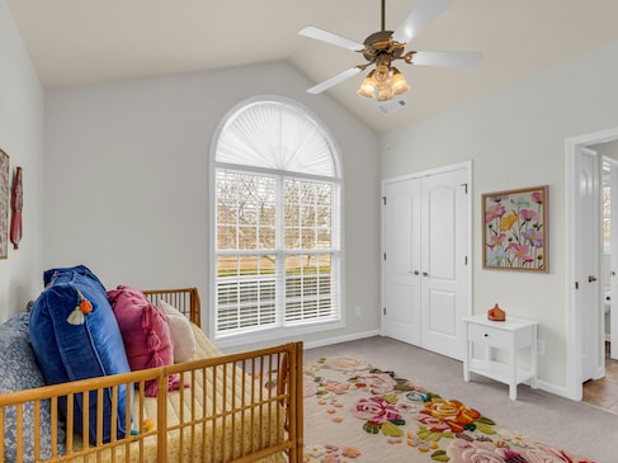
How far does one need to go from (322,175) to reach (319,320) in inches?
67.7

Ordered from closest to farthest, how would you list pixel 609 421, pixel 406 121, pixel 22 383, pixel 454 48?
pixel 22 383, pixel 609 421, pixel 454 48, pixel 406 121

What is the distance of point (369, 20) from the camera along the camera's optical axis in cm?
323

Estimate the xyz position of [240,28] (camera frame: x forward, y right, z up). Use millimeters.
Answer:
(3028, -533, 1597)

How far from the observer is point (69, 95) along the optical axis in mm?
3154

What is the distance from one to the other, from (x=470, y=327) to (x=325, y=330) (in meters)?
1.78

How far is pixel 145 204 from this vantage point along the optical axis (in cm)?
346

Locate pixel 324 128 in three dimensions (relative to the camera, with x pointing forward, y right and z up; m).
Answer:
(4.44, 0.19, 1.21)

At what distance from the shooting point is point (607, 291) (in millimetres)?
4135

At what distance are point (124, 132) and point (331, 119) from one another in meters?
2.25

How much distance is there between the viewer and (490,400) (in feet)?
9.22

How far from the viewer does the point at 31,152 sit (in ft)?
8.52

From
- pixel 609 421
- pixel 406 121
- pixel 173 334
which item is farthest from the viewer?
pixel 406 121

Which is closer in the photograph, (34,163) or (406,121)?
(34,163)

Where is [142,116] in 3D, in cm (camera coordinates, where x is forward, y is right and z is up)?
(345, -148, 103)

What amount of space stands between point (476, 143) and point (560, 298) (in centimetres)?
161

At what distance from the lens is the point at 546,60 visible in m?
2.98

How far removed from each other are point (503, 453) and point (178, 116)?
3660mm

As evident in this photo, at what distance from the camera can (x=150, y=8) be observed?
236 cm

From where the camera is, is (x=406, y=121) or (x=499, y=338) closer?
(x=499, y=338)

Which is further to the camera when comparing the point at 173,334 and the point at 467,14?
the point at 467,14

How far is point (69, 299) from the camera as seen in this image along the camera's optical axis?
48.9 inches

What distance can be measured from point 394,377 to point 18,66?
11.4 feet
